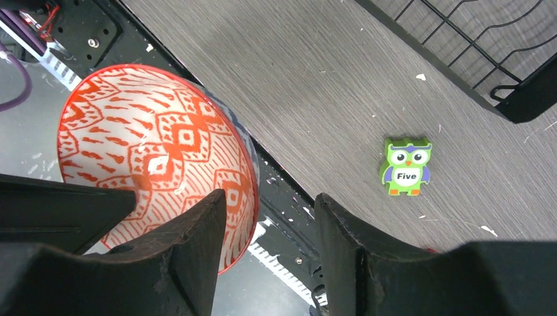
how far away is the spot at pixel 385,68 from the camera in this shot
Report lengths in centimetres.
I'd estimate 30.6 cm.
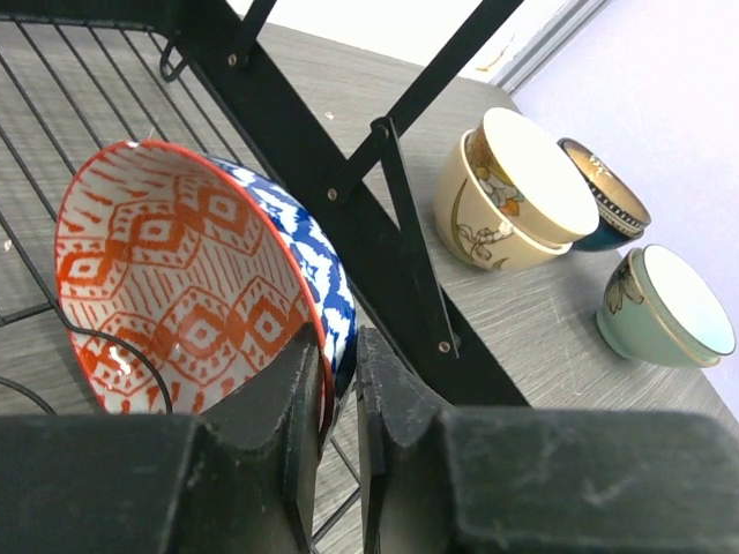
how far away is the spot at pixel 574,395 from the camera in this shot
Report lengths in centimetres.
I'd estimate 39.7 cm.
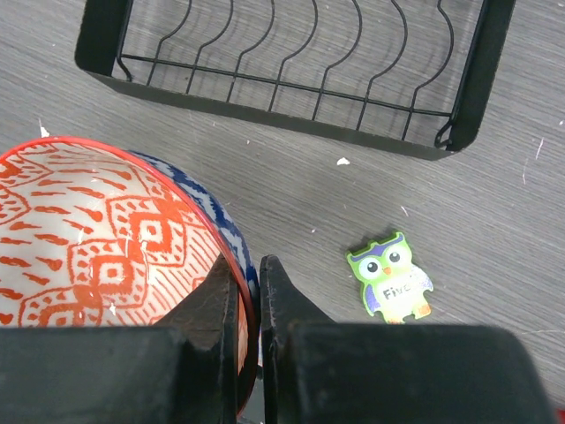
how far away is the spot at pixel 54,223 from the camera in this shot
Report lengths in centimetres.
I'd estimate 15.3 cm.
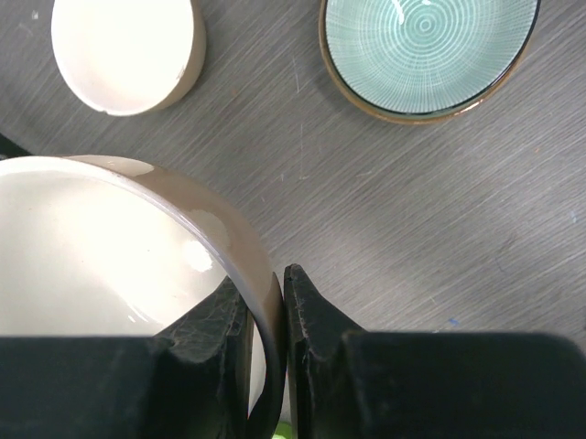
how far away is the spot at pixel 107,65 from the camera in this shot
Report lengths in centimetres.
I'd estimate 30.8 cm.
